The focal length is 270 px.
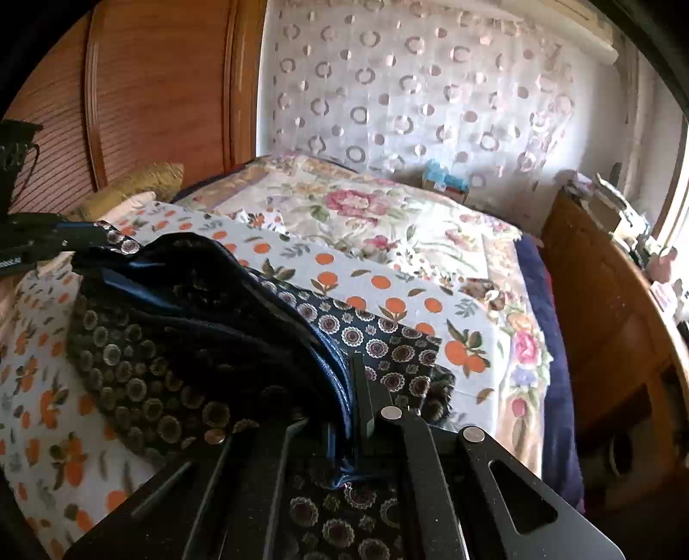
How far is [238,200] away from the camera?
968 mm

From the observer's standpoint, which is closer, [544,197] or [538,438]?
[538,438]

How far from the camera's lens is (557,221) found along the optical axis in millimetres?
1369

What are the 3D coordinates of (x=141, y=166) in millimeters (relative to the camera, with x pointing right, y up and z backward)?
(-747, 478, -698)

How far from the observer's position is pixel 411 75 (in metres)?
1.291

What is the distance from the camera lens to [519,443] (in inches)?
17.08

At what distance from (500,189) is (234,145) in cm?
171.8

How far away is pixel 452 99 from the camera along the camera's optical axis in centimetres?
131.2

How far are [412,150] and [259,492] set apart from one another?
2.004m

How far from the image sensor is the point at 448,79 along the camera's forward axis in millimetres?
1226

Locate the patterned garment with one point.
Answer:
(181, 344)

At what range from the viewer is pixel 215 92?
84.6 cm

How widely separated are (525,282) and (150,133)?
153.0 cm

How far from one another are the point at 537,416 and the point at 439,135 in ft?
5.731

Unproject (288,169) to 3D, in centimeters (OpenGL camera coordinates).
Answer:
(-27.9, 62.9, -122.6)

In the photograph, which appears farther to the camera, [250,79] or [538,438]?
[250,79]

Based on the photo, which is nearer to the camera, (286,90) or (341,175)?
(341,175)

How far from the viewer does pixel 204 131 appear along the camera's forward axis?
36.11 inches
